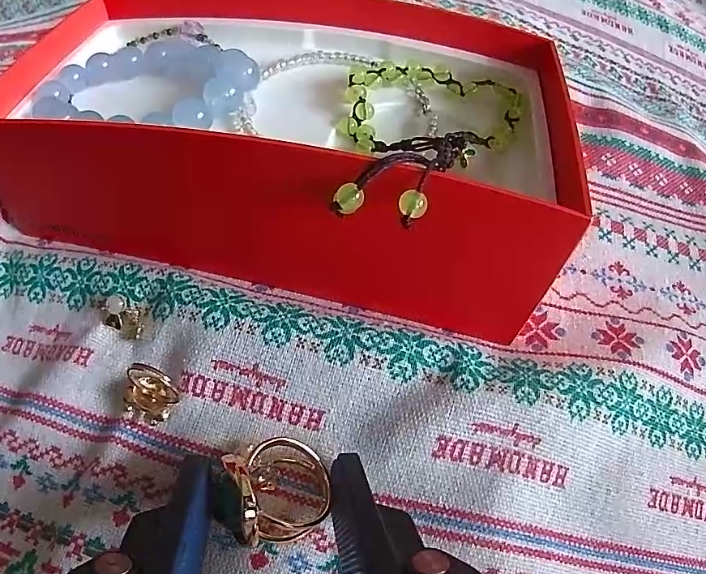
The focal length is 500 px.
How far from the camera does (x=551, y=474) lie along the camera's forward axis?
12.1 cm

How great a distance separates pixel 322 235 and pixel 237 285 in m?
0.035

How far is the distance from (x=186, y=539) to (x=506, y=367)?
0.315 ft

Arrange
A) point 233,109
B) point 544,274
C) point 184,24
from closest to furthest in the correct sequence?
point 544,274 < point 233,109 < point 184,24

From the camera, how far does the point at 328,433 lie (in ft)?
0.416

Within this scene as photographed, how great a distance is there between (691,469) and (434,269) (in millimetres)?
107

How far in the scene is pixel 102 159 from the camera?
0.384ft

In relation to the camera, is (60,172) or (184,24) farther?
(184,24)

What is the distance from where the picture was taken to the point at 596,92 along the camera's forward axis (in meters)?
0.218

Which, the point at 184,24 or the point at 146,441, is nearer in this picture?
the point at 146,441

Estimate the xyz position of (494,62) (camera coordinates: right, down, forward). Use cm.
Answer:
(5.2, -8.0, 16.0)

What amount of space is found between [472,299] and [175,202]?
0.084m

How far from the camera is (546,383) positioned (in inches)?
5.09

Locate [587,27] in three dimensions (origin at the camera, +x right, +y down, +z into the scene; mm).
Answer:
(162, -175, 274)

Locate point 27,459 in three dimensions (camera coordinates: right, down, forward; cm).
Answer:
(-9.1, 4.7, 11.2)

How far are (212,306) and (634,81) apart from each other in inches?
10.88

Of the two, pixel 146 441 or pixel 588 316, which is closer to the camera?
pixel 146 441

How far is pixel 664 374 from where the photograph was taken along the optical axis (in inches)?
5.32

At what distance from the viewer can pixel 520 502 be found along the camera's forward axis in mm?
117

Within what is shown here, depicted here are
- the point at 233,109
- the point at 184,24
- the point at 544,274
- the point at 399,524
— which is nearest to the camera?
the point at 399,524

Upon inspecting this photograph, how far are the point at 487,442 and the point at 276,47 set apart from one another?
14.7 centimetres

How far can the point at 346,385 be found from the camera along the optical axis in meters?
0.129

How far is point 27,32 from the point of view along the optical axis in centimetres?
22.5
